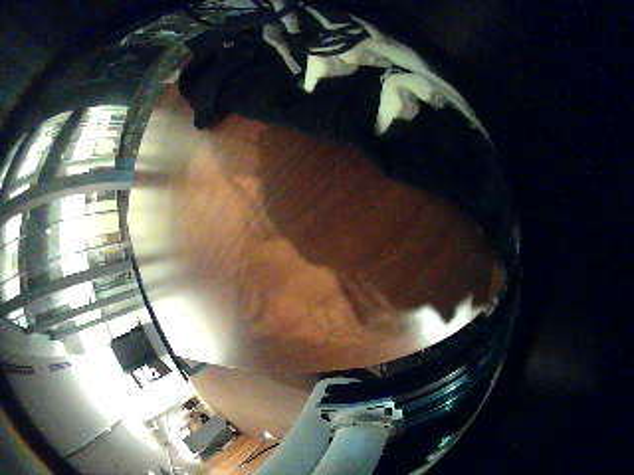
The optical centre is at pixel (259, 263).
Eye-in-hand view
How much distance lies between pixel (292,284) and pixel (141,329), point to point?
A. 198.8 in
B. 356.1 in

A

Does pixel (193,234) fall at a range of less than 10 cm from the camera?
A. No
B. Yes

A

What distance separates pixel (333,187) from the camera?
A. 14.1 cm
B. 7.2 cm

B

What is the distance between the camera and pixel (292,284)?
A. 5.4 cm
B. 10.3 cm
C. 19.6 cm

B

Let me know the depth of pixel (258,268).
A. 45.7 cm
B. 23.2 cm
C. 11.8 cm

C

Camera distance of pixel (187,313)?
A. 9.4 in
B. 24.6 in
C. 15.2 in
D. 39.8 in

A

